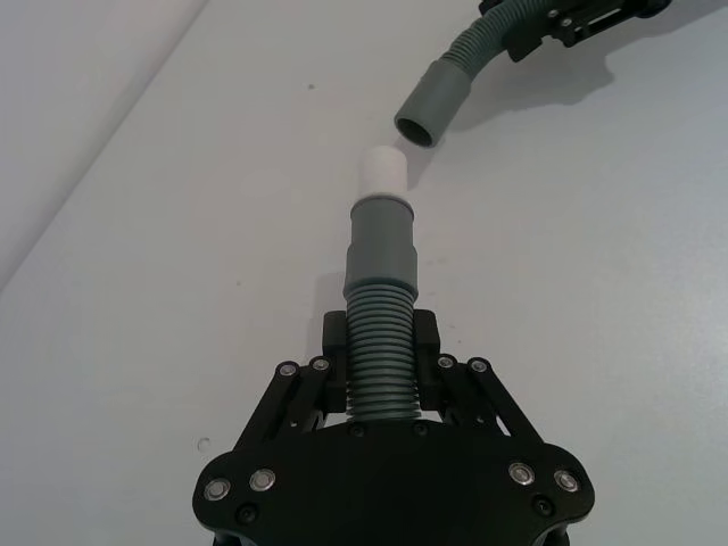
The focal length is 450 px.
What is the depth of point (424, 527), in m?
0.082
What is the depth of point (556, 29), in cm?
23.1
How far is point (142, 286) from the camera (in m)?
0.246
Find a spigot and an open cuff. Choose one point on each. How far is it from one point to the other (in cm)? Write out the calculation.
Spigot: at (383, 172), depth ≈ 16.8 cm
Open cuff: at (432, 105), depth ≈ 22.8 cm
Offset in the image plane ≈ 5.6 cm
Depth offset = 22.8 − 16.8 = 6.0 cm
Distance = √(offset in the image plane² + depth offset²) = √(5.6² + 6.0²) = 8.2 cm
